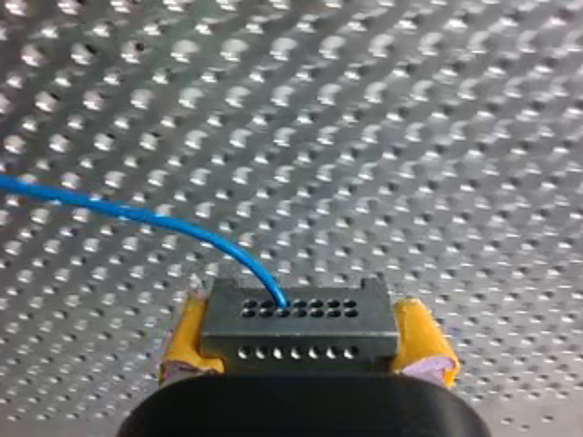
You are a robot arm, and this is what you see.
farther of the surface at column 248, row 141 and the connector near column 297, row 321 = the surface at column 248, row 141
the surface at column 159, row 348 distance from viewpoint = 13.2 in
farther one between the surface at column 53, row 70 and the surface at column 543, row 168 = the surface at column 543, row 168
